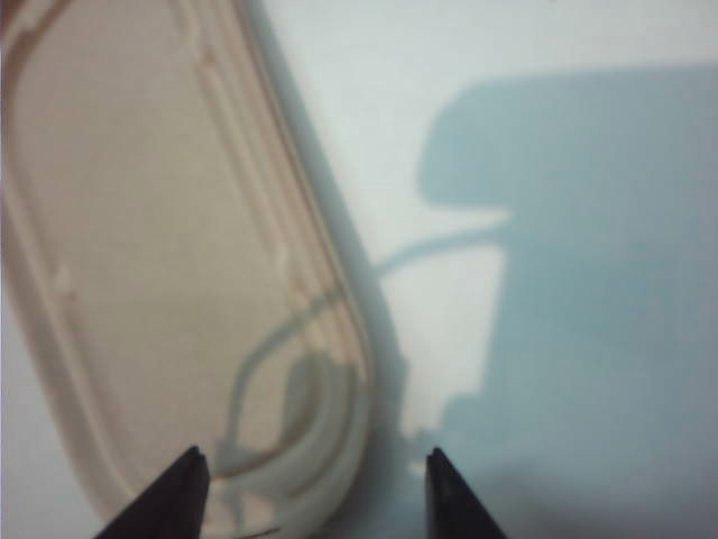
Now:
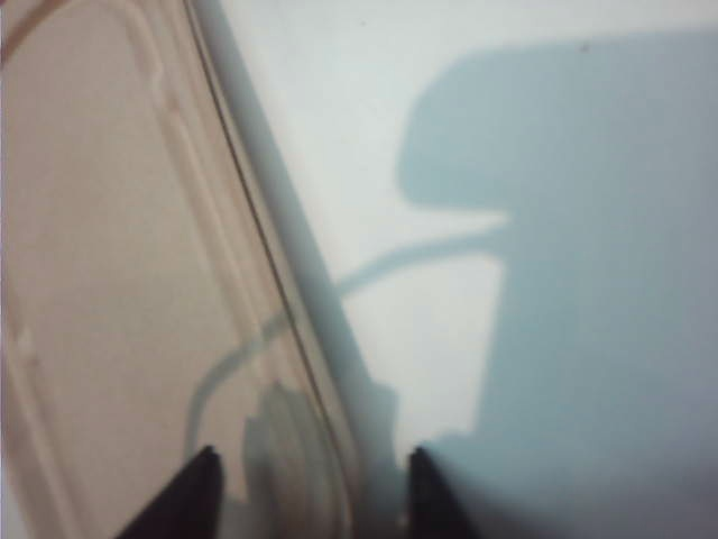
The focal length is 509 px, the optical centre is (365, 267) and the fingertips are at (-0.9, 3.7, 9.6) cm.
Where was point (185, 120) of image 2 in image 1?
[221, 72]
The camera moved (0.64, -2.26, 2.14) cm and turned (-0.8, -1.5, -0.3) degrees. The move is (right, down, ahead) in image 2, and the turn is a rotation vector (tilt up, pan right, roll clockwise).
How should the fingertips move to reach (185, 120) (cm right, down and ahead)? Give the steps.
In image 1: (221, 72)
Lens distortion: small
Corrected for the turn = (221, 72) rotated by (0.8, 1.5, 0.3) degrees = (236, 64)
Shift in y = 64 − 120 = -56 px
Pixels from centre = 64 − 267 = -203 px
Depth = (focal length × move down − pixels from centre × move ahead) ÷ shift = (509 × (-2.26) − (-203) × 2.14) ÷ (-56) = (-1150.34 − (-434.42)) ÷ (-56) = -715.92 ÷ (-56) = 12.8 cm
Right of the camera = (x − centre x) × depth ÷ focal length = (185 − 365) × 12.8 ÷ 509 = -4.5 cm
Down from the camera = (y − centre y) × depth ÷ focal length = (120 − 267) × 12.8 ÷ 509 = -3.7 cm
From the fingertips = (right, down, depth) − fingertips = (-4.5, -3.7, 12.8) − (-0.9, 3.7, 9.6) = (-3.6, -7.4, 3.2) cm
Would the fingertips close on that exact spot? no
